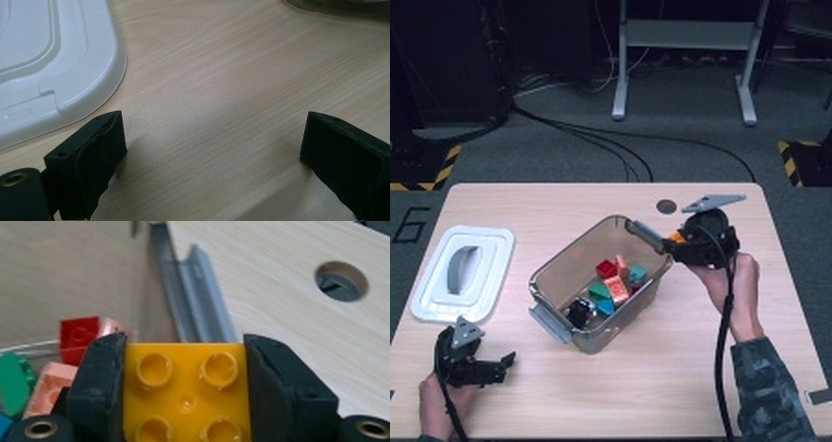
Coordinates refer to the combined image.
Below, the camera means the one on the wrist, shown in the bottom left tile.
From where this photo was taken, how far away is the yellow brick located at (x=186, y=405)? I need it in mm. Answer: 95 millimetres
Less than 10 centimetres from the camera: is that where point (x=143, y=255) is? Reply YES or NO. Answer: NO
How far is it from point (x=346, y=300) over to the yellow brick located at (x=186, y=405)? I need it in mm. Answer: 317 millimetres
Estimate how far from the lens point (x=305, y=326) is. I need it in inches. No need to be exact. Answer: 14 inches
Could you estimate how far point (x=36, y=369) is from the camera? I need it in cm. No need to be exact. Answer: 30 centimetres
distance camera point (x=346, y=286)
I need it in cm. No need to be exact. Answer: 39 centimetres
